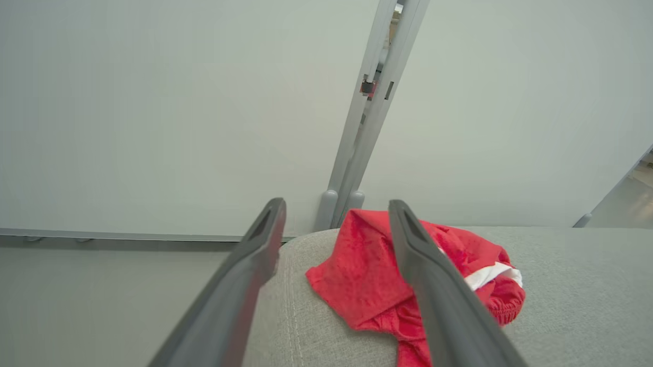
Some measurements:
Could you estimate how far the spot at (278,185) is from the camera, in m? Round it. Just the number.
0.59
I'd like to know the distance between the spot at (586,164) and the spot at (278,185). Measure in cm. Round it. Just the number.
92
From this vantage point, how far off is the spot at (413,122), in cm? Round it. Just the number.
57
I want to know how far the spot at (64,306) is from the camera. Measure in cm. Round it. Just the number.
49
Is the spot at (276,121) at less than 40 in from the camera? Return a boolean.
true
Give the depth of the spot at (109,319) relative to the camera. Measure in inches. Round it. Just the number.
19
